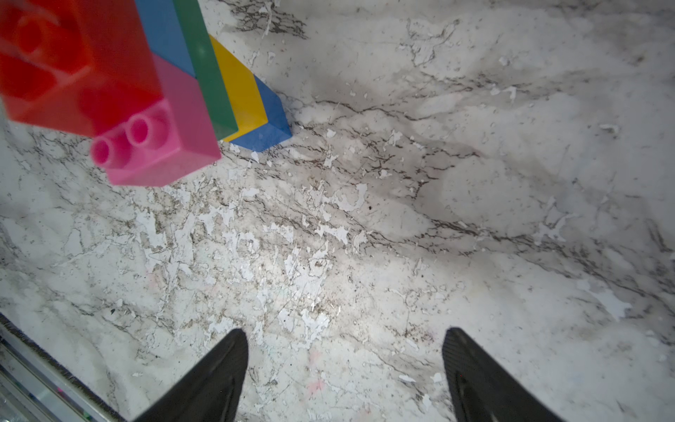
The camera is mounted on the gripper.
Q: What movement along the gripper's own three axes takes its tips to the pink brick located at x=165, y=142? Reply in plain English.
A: From the current fingertip position, the pink brick located at x=165, y=142 is reached by moving 5.1 cm left, 7.4 cm up and 0.5 cm forward.
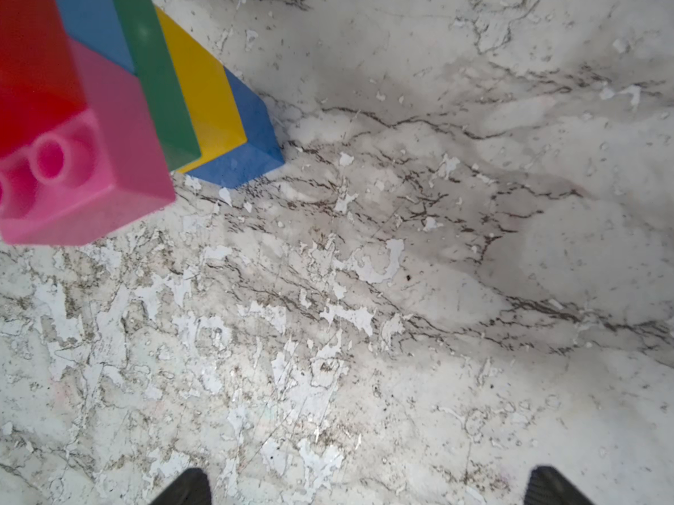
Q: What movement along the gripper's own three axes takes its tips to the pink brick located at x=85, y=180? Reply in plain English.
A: From the current fingertip position, the pink brick located at x=85, y=180 is reached by moving 5.2 cm left, 7.1 cm up and 0.9 cm forward.
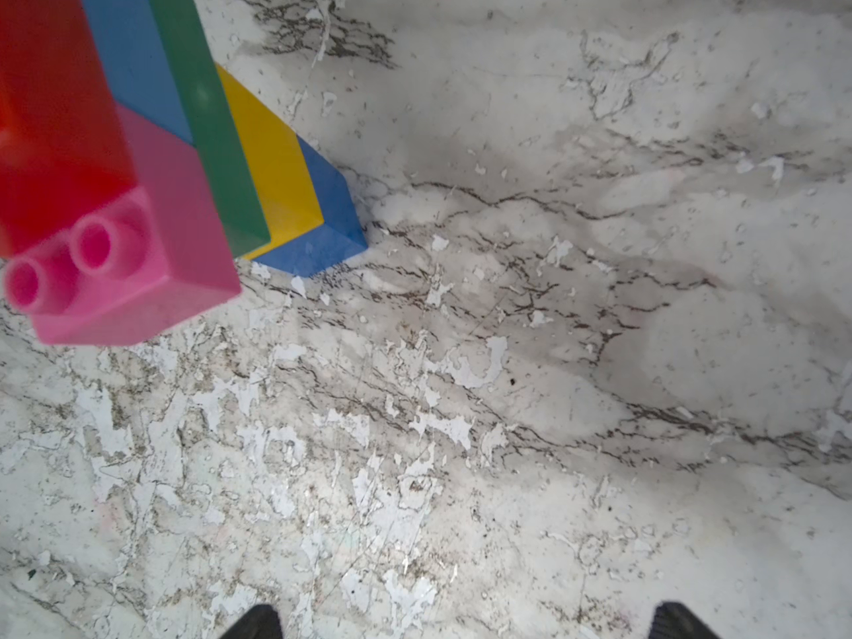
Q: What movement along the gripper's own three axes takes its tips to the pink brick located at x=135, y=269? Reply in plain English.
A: From the current fingertip position, the pink brick located at x=135, y=269 is reached by moving 5.2 cm left, 7.1 cm up and 0.8 cm forward.
